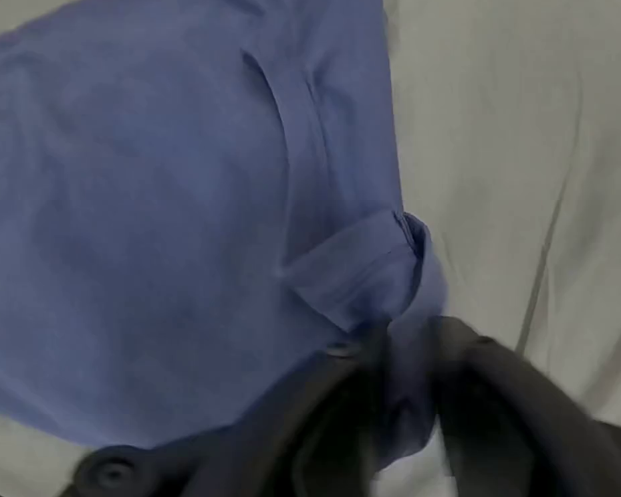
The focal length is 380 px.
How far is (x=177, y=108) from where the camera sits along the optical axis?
21.9 cm

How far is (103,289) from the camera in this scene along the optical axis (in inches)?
7.71

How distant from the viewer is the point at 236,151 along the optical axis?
0.198 m

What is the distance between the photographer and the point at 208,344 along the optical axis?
0.574 ft

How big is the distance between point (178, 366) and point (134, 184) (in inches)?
4.08

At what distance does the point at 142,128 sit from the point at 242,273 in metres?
0.120

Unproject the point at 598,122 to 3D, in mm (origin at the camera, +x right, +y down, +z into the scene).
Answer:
(152, -62, 153)

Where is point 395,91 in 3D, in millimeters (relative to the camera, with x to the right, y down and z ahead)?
(44, -83, 187)

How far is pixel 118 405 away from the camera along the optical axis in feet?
0.585

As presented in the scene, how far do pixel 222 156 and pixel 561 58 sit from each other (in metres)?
0.203

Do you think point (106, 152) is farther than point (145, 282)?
Yes

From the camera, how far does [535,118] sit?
164mm

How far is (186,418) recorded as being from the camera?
6.69 inches

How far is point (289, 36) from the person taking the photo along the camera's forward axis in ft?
0.685

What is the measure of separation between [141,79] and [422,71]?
19.2cm

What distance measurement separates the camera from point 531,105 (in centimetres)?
16.6

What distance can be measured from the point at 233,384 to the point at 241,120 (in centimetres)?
13.5

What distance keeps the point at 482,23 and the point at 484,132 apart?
0.263ft

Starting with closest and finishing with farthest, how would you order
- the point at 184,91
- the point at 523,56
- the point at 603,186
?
the point at 603,186 → the point at 523,56 → the point at 184,91

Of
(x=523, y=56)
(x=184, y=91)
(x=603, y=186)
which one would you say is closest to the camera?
(x=603, y=186)

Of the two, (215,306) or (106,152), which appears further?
(106,152)

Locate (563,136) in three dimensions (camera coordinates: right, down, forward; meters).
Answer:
(0.129, -0.054, 0.158)

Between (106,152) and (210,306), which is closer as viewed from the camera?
(210,306)
